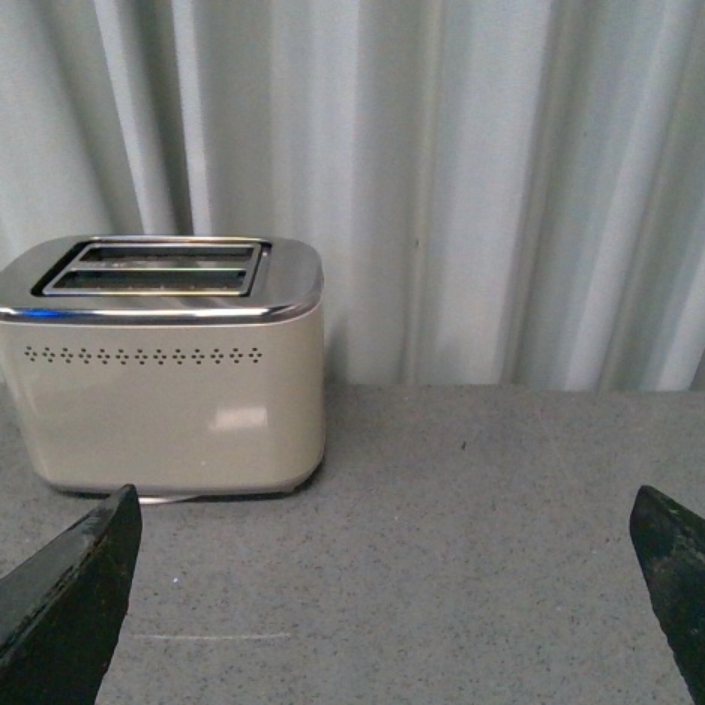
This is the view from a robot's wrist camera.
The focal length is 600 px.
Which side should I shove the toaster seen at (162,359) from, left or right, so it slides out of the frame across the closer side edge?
right
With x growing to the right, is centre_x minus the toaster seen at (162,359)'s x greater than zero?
yes
